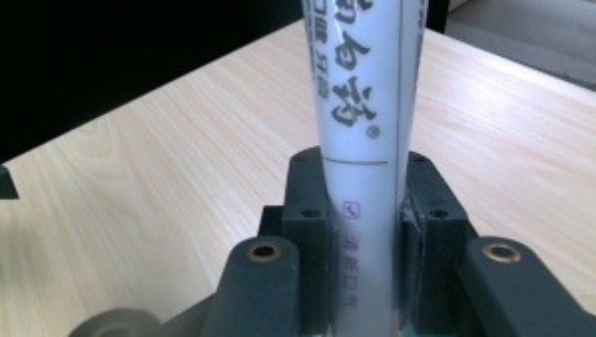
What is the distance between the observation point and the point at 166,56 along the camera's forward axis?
76.9 centimetres

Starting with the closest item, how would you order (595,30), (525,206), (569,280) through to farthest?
1. (569,280)
2. (525,206)
3. (595,30)

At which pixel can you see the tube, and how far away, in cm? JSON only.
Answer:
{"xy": [359, 98], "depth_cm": 7.0}

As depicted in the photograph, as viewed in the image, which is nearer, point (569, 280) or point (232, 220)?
point (569, 280)

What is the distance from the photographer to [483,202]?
290mm

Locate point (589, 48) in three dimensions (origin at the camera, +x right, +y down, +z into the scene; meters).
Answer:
(1.045, -0.430, 1.486)

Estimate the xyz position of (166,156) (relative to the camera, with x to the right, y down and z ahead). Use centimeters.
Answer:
(-11.6, -1.1, 39.1)

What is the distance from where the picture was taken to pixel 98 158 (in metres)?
0.407

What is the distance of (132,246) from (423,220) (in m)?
0.287

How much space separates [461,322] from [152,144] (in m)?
0.376

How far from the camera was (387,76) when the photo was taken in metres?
0.068

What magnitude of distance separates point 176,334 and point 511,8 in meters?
2.112

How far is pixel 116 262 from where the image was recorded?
1.029 feet

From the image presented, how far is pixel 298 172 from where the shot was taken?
0.094 metres

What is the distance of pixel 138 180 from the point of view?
1.226ft

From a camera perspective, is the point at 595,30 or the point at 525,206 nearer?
the point at 525,206

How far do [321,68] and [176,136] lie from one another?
1.178 ft

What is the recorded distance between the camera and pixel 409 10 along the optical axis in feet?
0.209
